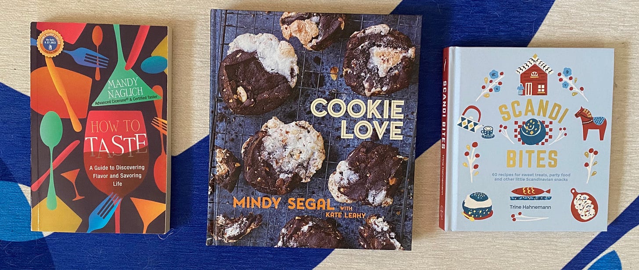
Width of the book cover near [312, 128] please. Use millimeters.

207 millimeters

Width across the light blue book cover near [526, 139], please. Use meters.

0.169 meters

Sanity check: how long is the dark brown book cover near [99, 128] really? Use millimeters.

209 millimeters

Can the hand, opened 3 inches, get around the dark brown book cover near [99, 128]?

Nope

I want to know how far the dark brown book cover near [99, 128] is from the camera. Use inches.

17.6 inches

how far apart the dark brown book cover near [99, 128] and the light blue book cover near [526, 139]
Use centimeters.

42.7 centimeters

